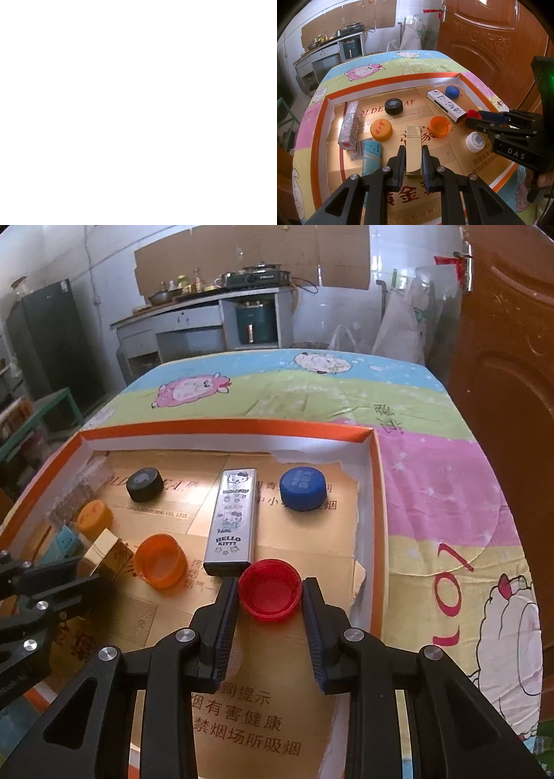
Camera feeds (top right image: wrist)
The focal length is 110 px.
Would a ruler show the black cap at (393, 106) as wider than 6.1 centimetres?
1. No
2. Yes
1
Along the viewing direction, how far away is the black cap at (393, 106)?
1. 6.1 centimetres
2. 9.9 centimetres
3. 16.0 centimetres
3
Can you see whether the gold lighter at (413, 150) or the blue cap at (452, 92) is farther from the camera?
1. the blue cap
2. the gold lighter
1
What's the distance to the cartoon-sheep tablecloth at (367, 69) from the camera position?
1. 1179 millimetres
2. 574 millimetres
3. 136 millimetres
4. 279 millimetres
4
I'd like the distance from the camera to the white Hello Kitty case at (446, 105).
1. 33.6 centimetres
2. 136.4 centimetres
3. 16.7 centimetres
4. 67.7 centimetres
3
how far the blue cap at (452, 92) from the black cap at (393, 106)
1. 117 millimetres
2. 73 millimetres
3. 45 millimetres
1
